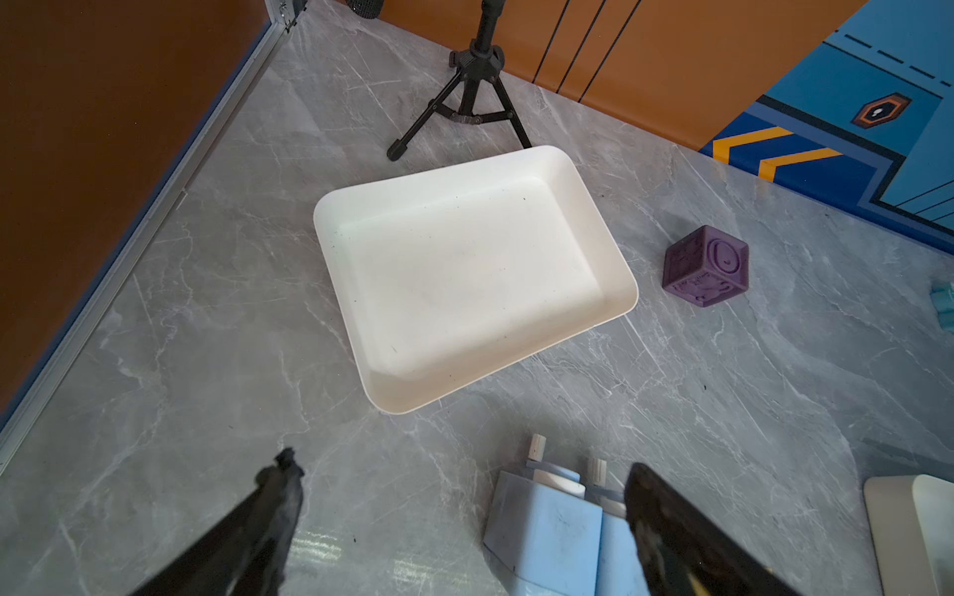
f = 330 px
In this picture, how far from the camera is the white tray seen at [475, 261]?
13.6 inches

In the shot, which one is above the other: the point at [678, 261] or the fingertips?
the point at [678, 261]

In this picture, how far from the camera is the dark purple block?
13.6 inches

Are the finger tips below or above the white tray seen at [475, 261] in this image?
below

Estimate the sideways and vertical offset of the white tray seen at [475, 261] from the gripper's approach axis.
0.3 inches to the right / 1.6 inches down

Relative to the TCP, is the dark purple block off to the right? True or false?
true

